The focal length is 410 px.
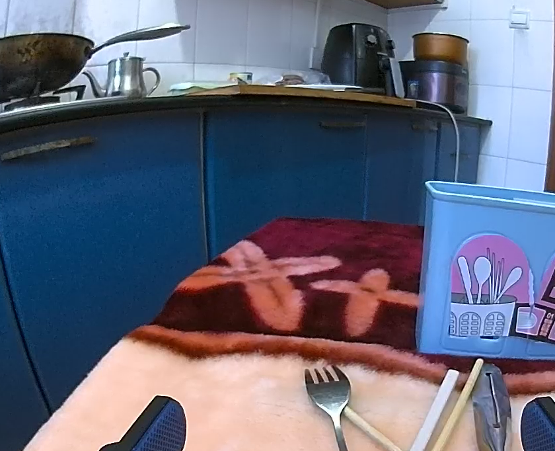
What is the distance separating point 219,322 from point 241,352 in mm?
51

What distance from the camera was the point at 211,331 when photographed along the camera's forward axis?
0.927ft

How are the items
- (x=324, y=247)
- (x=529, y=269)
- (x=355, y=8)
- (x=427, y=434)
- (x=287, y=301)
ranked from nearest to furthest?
1. (x=427, y=434)
2. (x=529, y=269)
3. (x=287, y=301)
4. (x=324, y=247)
5. (x=355, y=8)

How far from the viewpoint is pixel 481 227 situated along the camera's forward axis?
0.22 meters

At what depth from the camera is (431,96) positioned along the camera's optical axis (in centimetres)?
138.9

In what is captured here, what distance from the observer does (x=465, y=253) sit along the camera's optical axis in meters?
0.23

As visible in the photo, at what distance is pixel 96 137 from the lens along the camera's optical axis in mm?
593

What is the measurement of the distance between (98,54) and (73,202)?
24.04 inches

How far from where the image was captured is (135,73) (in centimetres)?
100.2

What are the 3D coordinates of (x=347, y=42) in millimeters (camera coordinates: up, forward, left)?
(608, 1242, -203)

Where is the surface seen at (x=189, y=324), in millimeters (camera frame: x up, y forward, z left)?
(-72, 297, 68)

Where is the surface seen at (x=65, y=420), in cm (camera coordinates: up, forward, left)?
(-10.2, 19.0, 12.6)

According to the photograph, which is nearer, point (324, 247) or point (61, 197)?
point (324, 247)

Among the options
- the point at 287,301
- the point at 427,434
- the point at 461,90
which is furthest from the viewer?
the point at 461,90

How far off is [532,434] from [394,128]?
1.08 m

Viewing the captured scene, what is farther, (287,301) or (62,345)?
(62,345)

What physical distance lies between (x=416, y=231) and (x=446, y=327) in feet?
0.98

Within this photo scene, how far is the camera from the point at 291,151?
2.826 feet

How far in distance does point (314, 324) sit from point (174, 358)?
105mm

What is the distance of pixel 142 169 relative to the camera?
658 mm

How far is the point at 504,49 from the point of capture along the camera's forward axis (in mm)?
1352

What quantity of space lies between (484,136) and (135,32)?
1.35 m
